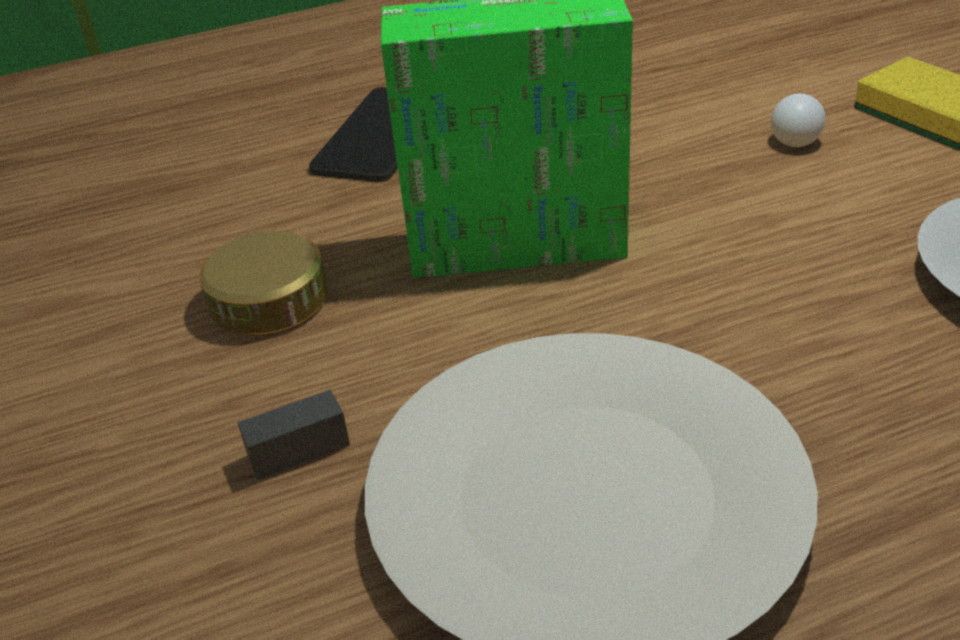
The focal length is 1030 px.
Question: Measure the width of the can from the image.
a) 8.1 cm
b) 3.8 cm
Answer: a) 8.1 cm

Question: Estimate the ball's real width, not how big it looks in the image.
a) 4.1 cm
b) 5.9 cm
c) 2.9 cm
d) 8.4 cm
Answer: a) 4.1 cm

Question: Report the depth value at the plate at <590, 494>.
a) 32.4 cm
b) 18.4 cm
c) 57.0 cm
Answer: c) 57.0 cm

